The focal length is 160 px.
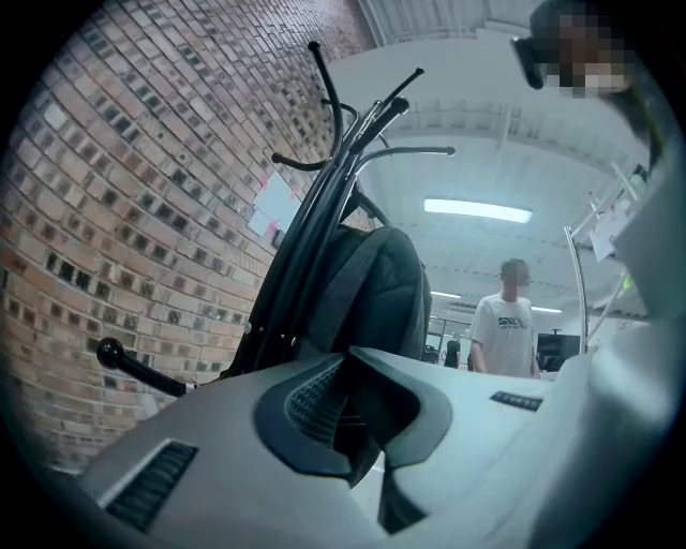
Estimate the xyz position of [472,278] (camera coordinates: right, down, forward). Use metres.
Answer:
(2.908, 0.112, 3.137)

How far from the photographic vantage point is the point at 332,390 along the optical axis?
8.2cm

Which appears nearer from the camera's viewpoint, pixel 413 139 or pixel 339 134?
pixel 339 134

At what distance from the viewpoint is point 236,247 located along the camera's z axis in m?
0.585

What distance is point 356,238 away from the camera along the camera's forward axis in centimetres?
26.2

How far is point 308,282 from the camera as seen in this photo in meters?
0.177

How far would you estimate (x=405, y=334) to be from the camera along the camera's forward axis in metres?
0.160

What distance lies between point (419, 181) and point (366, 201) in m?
2.010

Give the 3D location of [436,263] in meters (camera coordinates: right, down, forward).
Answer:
(1.967, -0.216, 3.180)

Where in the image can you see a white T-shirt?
(507, 332)

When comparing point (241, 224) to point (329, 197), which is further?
point (241, 224)

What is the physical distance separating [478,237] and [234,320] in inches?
123.35

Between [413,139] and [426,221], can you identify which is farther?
[426,221]

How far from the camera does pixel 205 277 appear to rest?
48.8 cm

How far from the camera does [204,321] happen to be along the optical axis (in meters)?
0.498

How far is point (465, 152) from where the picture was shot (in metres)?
1.170

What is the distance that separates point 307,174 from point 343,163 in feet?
2.632

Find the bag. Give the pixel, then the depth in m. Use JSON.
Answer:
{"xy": [364, 284], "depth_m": 0.177}

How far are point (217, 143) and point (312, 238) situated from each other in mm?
651
